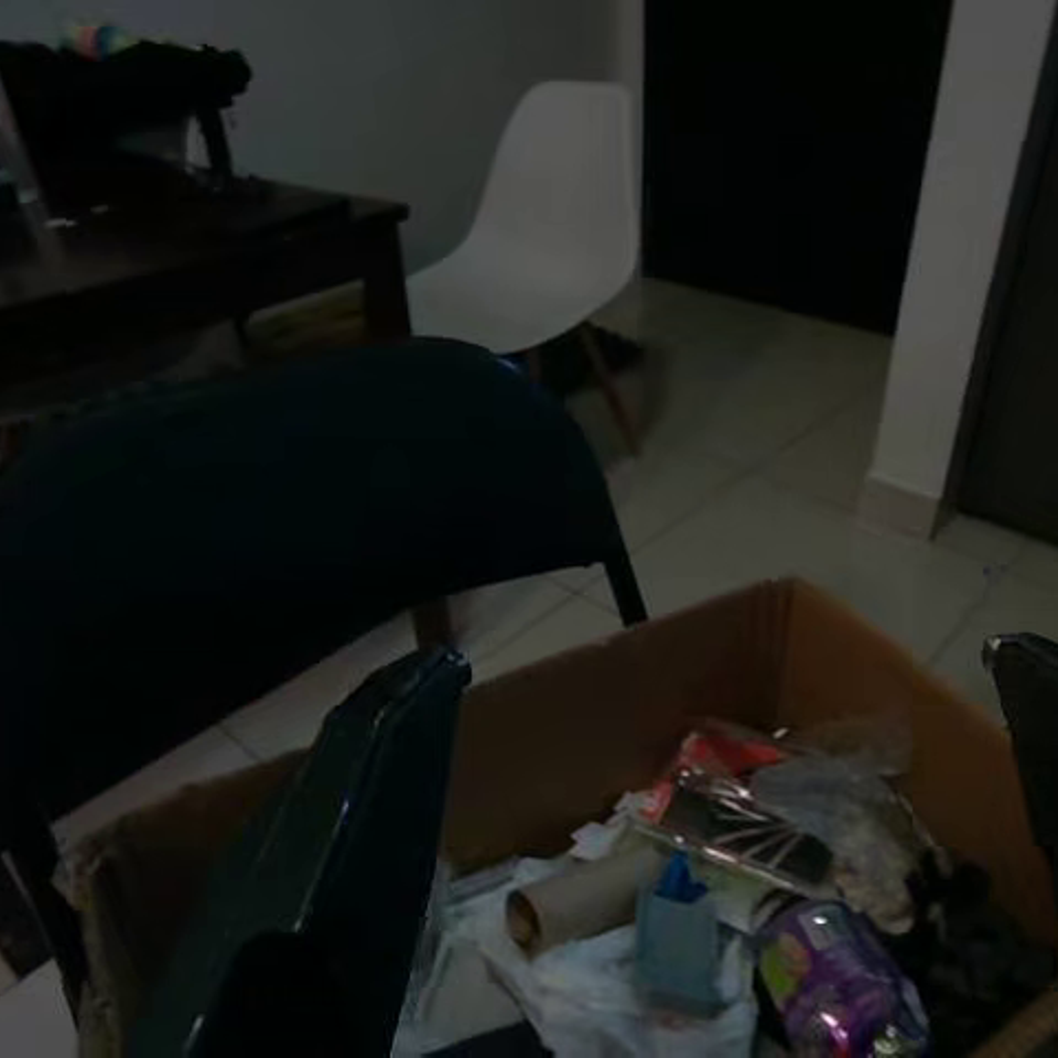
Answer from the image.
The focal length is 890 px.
With the gripper opened to 3 inches, will the cardboard tube fit between the fingers? (Y/N) Answer: Y
Quick question, how long is the cardboard tube? Round it. Answer: Probably 3 inches.
